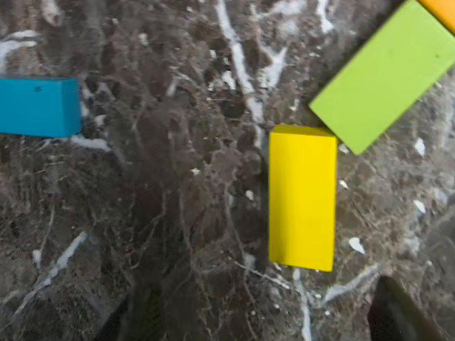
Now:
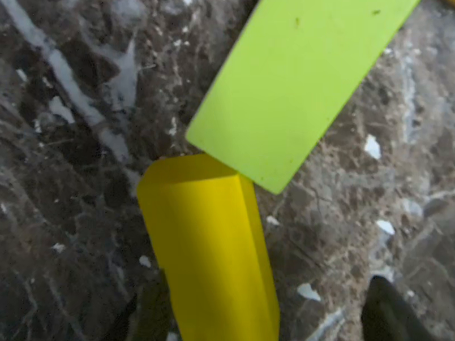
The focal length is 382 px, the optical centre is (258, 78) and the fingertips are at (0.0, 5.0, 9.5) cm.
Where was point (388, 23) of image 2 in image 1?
[442, 63]
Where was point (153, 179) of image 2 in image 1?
[277, 131]
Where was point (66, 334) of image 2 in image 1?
[177, 239]
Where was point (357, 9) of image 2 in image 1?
[426, 52]
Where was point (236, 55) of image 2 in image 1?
[349, 66]
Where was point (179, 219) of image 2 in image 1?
[290, 160]
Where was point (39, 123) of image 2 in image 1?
[212, 85]
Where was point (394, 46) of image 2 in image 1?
[444, 83]
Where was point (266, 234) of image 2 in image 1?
[337, 192]
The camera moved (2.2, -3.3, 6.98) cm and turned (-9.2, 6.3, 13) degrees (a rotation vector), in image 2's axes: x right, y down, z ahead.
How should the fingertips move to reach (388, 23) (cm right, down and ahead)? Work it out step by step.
Same point in image 1: (442, 63)
Lens distortion: small
Corrected for the turn = (442, 63) rotated by (9.2, -6.3, -13) degrees = (382, -33)
Parallax in y = -33 - 23 = -56 px
Pixels from centre = -33 - 78 = -111 px
Depth = (focal length * move down - pixels from centre * move ahead) / parallax = (382 * (-3.3) - (-111) * 6.98) / (-56) = (-1260.6 - (-774.78)) / (-56) = -485.82 / (-56) = 8.7 cm
Right of the camera = (x - centre x) * depth / focal length = (388 - 258) * 8.7 / 382 = 3.0 cm
Down from the camera = (y - centre y) * depth / focal length = (23 - 78) * 8.7 / 382 = -1.3 cm
From the fingertips = (right, down, depth) - fingertips = (3.0, -1.3, 8.7) - (0.0, 5.0, 9.5) = (3.0, -6.3, -0.8) cm
Would closing now pinch that exact spot? no
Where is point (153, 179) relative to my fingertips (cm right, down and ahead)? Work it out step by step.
Same point in image 1: (277, 131)
Lens distortion: small
Corrected for the turn = (277, 131) rotated by (9.2, -6.3, -13) degrees = (240, 69)
Parallax in y = 69 - 179 = -110 px
Pixels from centre = 69 - 78 = -9 px
Depth = (focal length * move down - pixels from centre * move ahead) / parallax = (382 * (-3.3) - (-9) * 6.98) / (-110) = (-1260.6 - (-62.82)) / (-110) = -1197.78 / (-110) = 10.9 cm
Right of the camera ~ -3.0 cm
Down from the camera ~ 2.7 cm
From the fingertips = (right, down, depth) - fingertips = (-3.0, 2.7, 10.9) - (0.0, 5.0, 9.5) = (-3.0, -2.3, 1.4) cm
Would closing now pinch that exact spot? no
